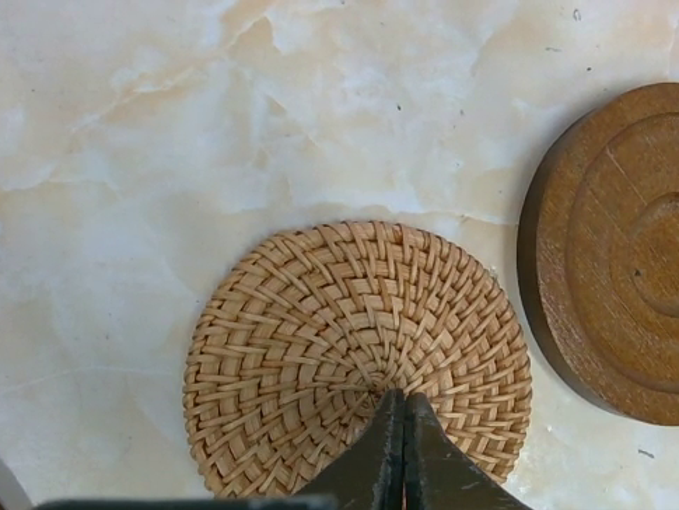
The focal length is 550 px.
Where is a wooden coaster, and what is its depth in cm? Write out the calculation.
Location: (665, 231)
Opposite edges: (664, 84), (664, 423)
Span in pixels = 423 - 84 = 339 px
Real span: about 10.6 cm
Distance = focal length * real span / span in pixels = 550 * 10.6 / 339 = 17.2 cm
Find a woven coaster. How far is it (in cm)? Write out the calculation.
Location: (338, 314)
Opposite edges: (187, 366), (525, 346)
Span in pixels = sqrt((525 - 187)^2 + (366 - 346)^2) = 339 px
Real span: about 9.6 cm
Distance = focal length * real span / span in pixels = 550 * 9.6 / 339 = 15.6 cm
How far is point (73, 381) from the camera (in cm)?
13.6
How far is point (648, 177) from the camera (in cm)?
17.1
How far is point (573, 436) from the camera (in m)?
0.177
